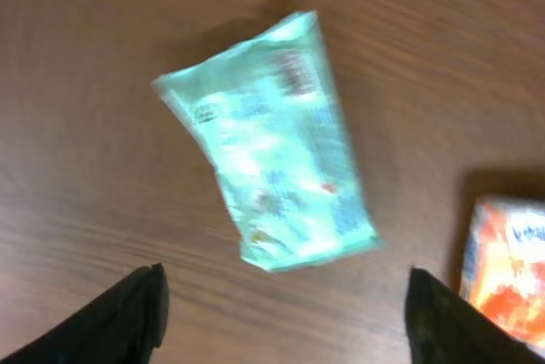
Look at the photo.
**Is the green packet seen at (252, 102) located on the left relative to the gripper in this image?
A: Yes B: No**
A

**Looking at the image, is the orange packet seen at (532, 241) situated on the gripper's left or right?
A: left B: right**
B

**Given the gripper's current pointing direction, how far ahead of the fingertips is the green packet seen at (252, 102)?
A: 2 inches B: 9 inches C: 4 inches**
C

**On the wrist camera, does the arm need to shift up or down to be pointed dead at the green packet seen at (252, 102)?
A: up B: down**
A

